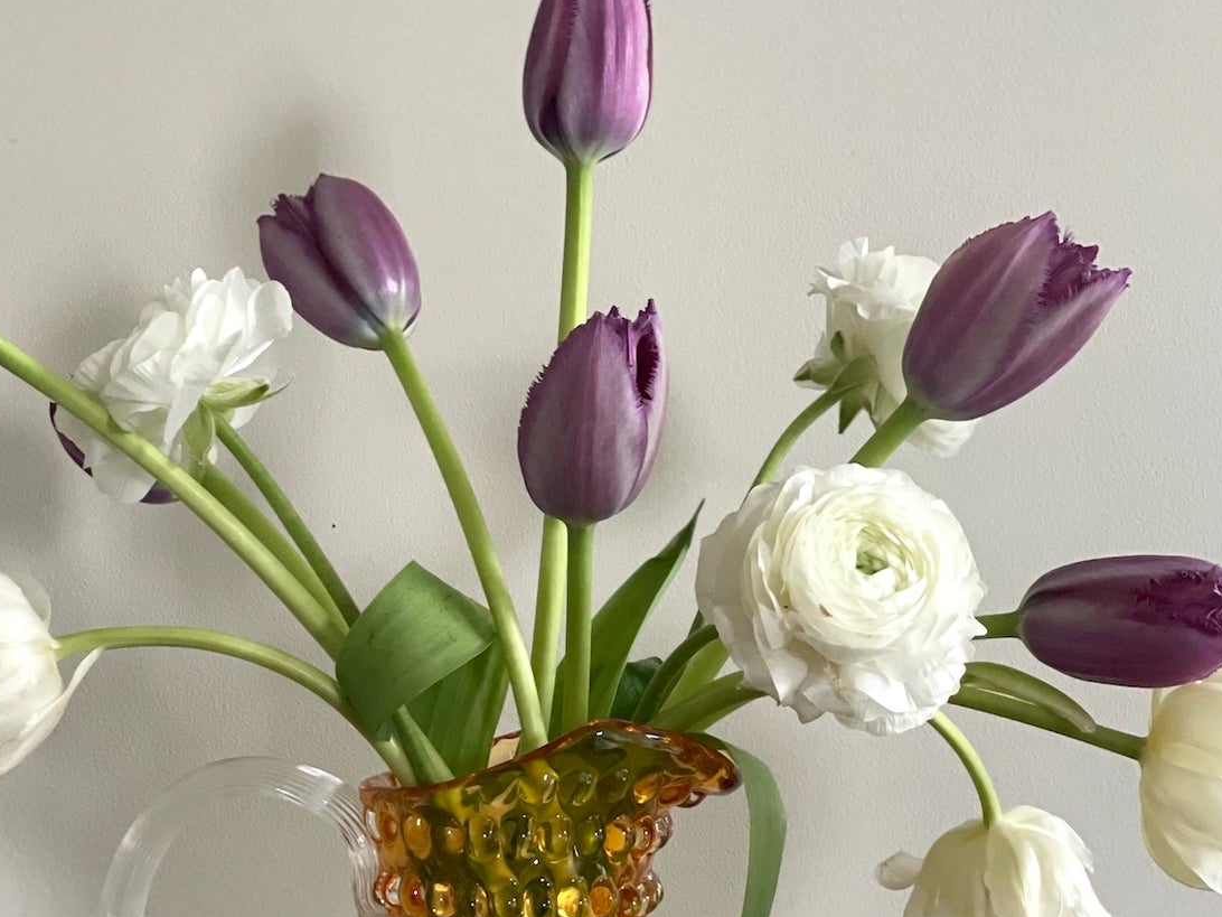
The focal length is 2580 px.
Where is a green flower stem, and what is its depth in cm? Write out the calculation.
Pixel: (566, 324)
Edges: (541, 699), (584, 164)
Span in the image = sqrt((584 - 541)^2 + (699 - 164)^2) = 537 px
Actual span: about 15.3 cm
Depth = focal length * actual span / span in the image = 2580 * 15.3 / 537 = 73.5 cm
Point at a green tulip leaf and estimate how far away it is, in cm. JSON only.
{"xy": [754, 868], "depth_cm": 70.5}
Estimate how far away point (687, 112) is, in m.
0.859
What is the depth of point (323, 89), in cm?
86.1
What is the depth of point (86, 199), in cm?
86.3
